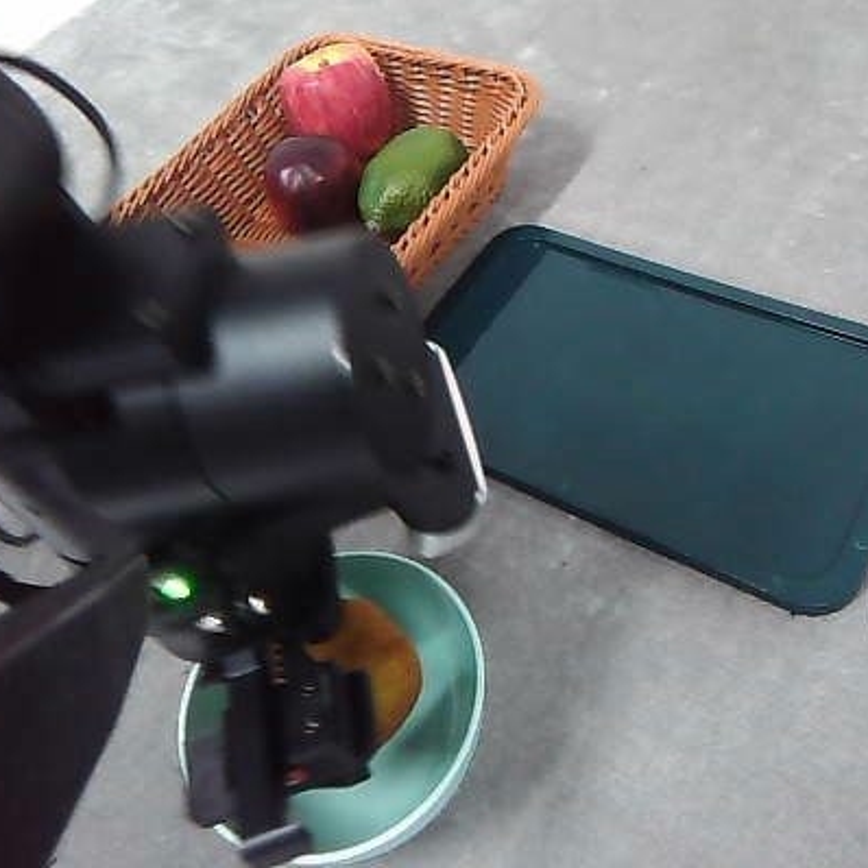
Q: Which way, and how far, should the hand shift sideways to be centered on the dark tray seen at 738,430?
A. left by 4.4 inches B. right by 4.4 inches
A: B
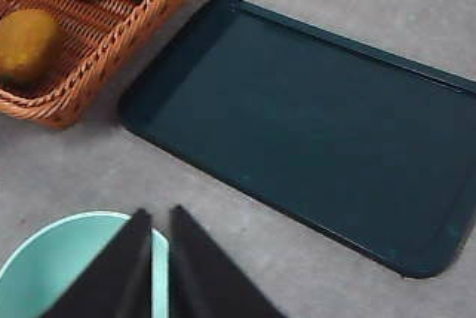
Q: Which way, and how far, should the hand shift sideways to be centered on the black tray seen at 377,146?
A. left by 6.2 inches B. right by 6.2 inches
A: B
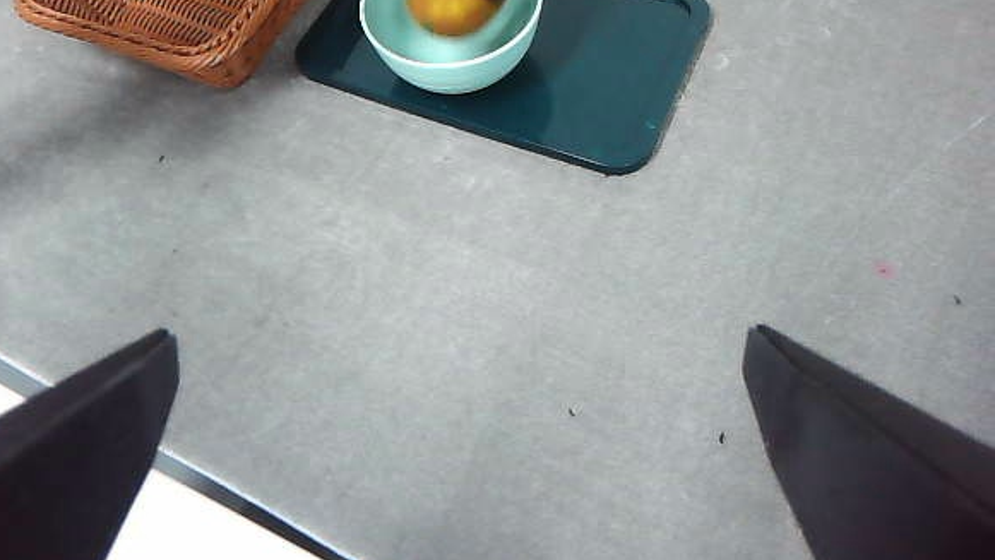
Q: Which way, and how far, should the hand shift sideways to be centered on the tray seen at 593,91?
A. right by 3.5 inches B. left by 3.5 inches
A: A
